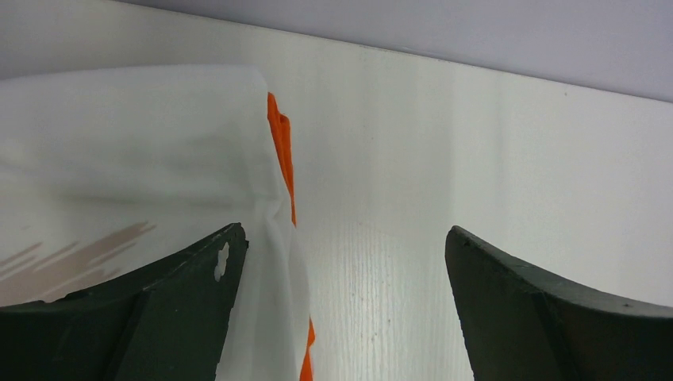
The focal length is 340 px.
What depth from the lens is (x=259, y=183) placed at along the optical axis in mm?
208

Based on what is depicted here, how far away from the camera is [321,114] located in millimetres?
237

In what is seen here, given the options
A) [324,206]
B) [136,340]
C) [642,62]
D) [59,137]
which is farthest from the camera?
[642,62]

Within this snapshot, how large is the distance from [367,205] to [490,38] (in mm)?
149

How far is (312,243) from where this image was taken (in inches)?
9.27

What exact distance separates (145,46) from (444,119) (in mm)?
211

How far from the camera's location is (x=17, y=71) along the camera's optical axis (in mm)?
180

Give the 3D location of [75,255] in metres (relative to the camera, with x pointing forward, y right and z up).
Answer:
(0.187, -0.147, -0.036)

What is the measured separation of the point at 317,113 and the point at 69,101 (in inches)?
5.48

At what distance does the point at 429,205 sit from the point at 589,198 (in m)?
0.18

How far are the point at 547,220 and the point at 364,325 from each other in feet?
0.64

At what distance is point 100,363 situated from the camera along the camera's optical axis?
0.06 m

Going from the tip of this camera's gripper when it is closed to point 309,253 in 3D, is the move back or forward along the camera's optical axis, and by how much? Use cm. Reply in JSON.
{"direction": "forward", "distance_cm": 8.6}

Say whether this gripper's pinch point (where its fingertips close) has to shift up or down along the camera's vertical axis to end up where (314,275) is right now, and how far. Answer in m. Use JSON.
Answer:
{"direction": "down", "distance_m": 0.039}

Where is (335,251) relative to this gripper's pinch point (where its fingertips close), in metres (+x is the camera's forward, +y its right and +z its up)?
(0.092, -0.005, -0.023)

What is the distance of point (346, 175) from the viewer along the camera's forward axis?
9.60 inches

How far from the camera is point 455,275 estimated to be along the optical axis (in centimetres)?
13.5

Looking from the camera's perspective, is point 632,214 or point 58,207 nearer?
point 58,207

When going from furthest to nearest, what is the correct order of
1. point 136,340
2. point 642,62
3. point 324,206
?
point 642,62 > point 324,206 > point 136,340

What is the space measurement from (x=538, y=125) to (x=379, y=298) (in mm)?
210

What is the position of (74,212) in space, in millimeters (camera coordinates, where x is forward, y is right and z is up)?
(188, -148, -12)

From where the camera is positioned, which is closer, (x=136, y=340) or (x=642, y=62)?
(x=136, y=340)

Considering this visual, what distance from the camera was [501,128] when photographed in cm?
29.1

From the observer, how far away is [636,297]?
1.151 feet

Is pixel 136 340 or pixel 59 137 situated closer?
pixel 136 340

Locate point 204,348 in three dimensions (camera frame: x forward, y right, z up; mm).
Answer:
(108, -44, -50)

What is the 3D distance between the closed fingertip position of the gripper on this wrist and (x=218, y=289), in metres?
0.06
